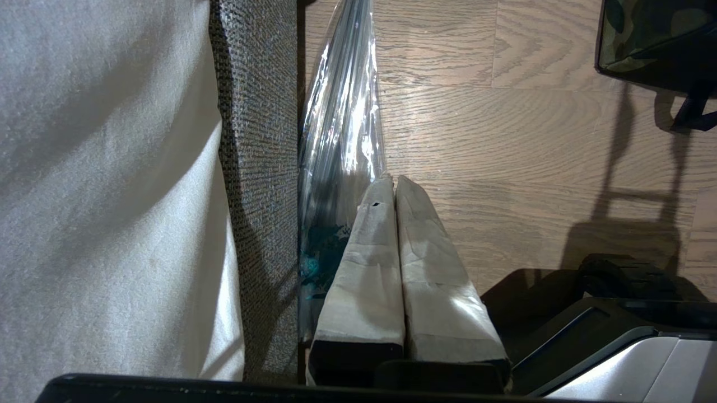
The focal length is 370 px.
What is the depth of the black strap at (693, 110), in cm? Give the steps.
Physical size: about 5.7 cm
Edge pixels: (693, 129), (695, 85)
Size in pixels = sqrt((695 - 693)^2 + (129 - 85)^2) = 44 px
Distance = focal length * physical size / size in pixels = 370 * 5.7 / 44 = 47.9 cm
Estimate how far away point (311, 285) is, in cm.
46.0
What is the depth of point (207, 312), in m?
0.178
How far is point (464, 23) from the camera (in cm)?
49.6
